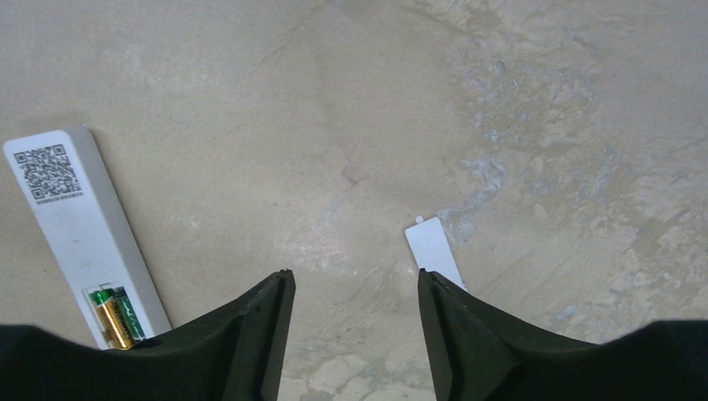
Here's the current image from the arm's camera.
1. How far into the scene is the surface at (x=361, y=384), counting from the camera?
26.6 cm.
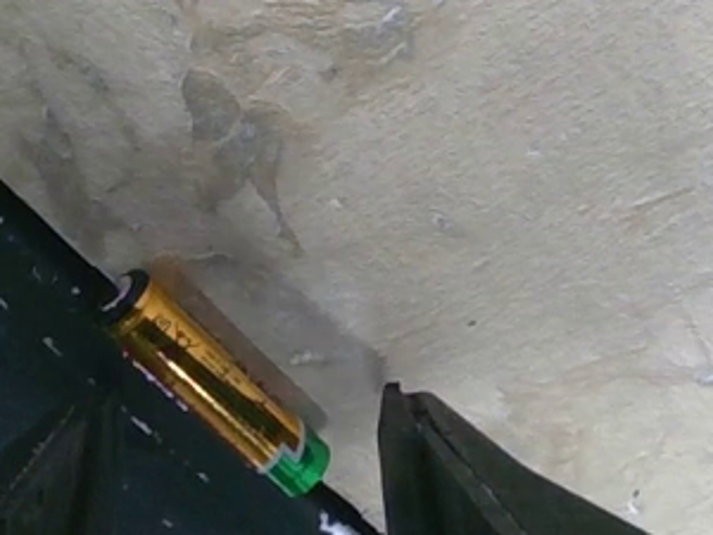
2. How far into the scene is the surface at (x=274, y=533), counting from the camera?
17.3 cm.
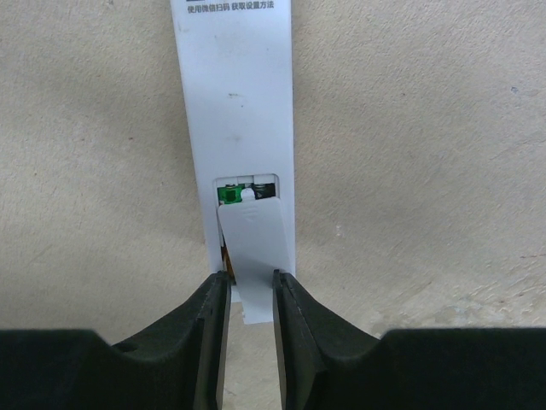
3. How far into the scene is the surface at (x=174, y=56), counting from the camera?
13.5 cm.
